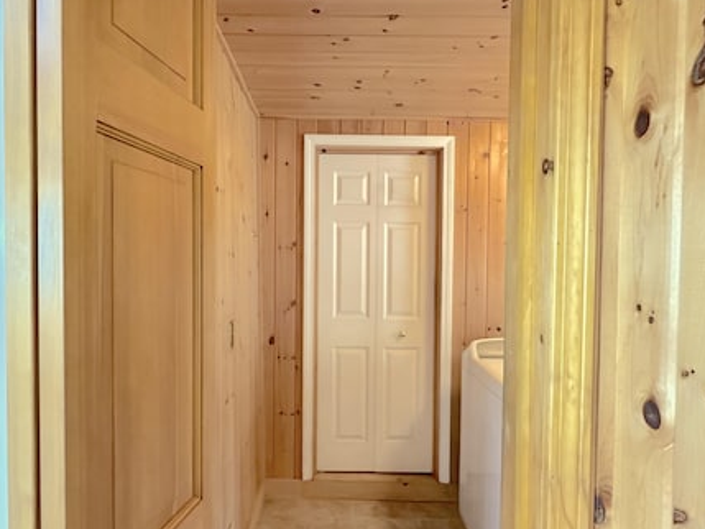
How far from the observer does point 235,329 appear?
2198 millimetres

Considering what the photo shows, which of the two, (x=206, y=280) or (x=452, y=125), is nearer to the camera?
(x=206, y=280)

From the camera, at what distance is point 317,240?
308 centimetres

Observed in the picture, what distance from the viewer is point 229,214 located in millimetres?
2062

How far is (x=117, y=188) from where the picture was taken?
2.20 feet

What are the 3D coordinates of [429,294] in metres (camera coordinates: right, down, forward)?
(0.49, 0.19, 3.15)

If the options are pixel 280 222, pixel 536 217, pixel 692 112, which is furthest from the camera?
pixel 280 222

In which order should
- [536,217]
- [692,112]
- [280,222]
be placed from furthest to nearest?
[280,222] > [536,217] > [692,112]

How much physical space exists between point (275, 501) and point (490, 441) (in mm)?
1441

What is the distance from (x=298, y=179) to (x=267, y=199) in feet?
0.75

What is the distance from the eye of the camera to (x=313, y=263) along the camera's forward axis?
3.02 metres

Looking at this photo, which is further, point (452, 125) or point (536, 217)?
point (452, 125)

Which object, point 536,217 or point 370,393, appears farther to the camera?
point 370,393

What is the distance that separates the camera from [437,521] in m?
2.86

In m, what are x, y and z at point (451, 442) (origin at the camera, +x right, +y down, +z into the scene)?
(0.60, 1.10, 3.03)

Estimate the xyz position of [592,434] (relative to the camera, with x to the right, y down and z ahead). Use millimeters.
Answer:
(385, 274, 802)

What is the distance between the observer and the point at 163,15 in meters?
0.80

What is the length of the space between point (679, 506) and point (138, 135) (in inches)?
35.0

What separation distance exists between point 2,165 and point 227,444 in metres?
1.64

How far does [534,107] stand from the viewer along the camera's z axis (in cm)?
95

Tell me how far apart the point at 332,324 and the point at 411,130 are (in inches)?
51.4

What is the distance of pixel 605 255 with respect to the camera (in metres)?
0.79

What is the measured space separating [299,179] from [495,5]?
5.40 ft
